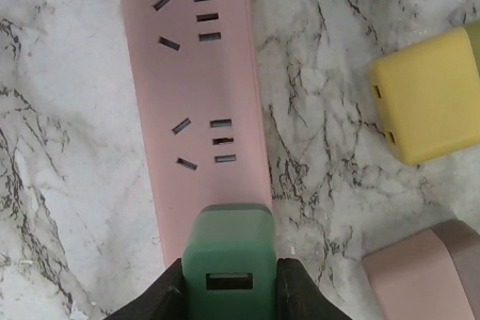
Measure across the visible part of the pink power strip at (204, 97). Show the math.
True size: about 4.3 cm
Edges: (139, 107), (258, 90)
Size in pixels = sqrt((258 - 139)^2 + (107 - 90)^2) = 120 px
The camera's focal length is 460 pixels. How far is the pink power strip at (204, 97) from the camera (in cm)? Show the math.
Distance from the camera = focal length * true size / size in pixels = 460 * 4.3 / 120 = 16.5 cm
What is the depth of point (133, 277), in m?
0.211
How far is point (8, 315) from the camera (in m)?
0.220
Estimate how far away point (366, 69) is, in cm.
18.3
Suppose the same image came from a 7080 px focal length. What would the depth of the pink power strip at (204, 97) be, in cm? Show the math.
Distance from the camera = focal length * true size / size in pixels = 7080 * 4.3 / 120 = 253.7 cm
